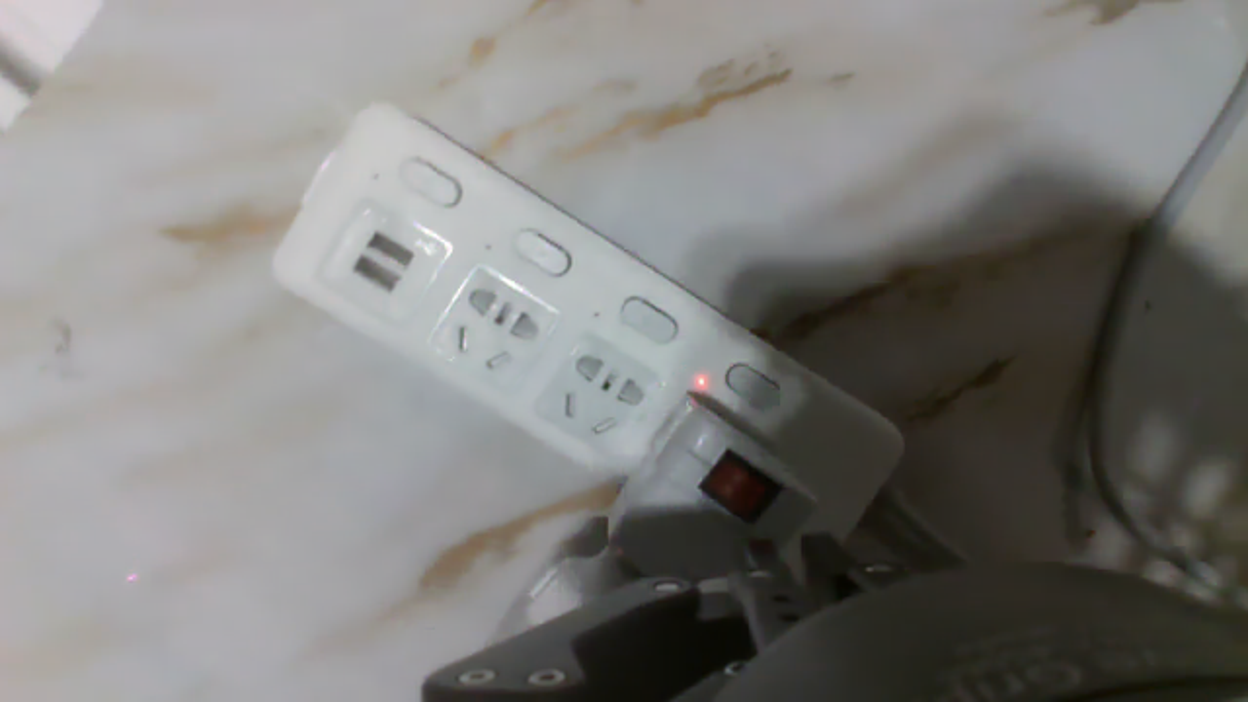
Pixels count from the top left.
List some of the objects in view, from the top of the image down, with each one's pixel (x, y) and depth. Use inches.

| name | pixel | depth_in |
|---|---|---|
| white power strip | [416, 242] | 11.3 |
| grey cable | [1092, 402] | 13.2 |

